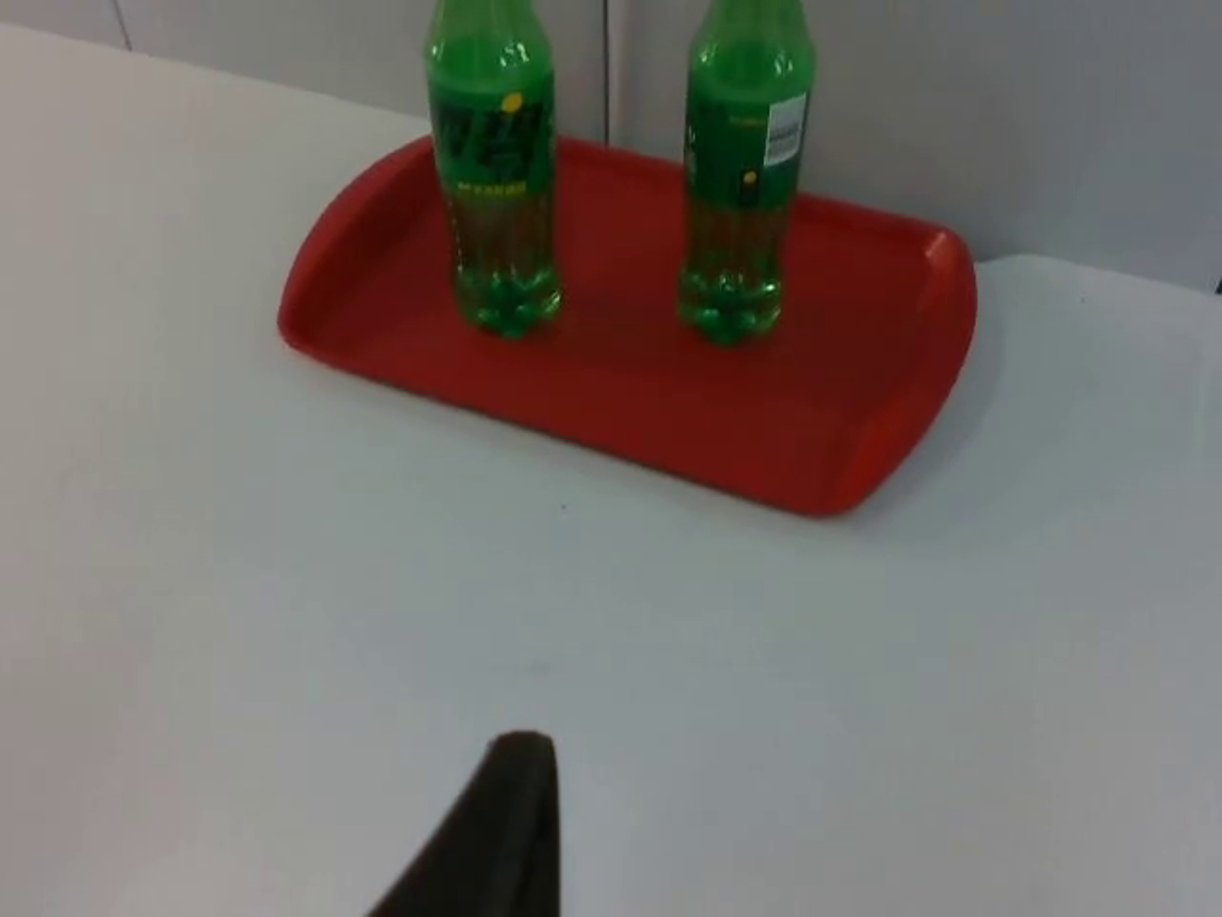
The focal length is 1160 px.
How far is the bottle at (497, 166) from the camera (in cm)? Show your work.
Actual size ≈ 6.0 cm
Edge pixels: (437, 169), (554, 165)
Apparent size = sqrt((554 - 437)^2 + (169 - 165)^2) = 117 px
Distance from the camera = focal length * actual size / apparent size = 1160 * 6.0 / 117 = 59.5 cm
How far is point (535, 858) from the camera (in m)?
0.090
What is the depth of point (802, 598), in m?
0.552
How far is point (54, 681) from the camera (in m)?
0.525
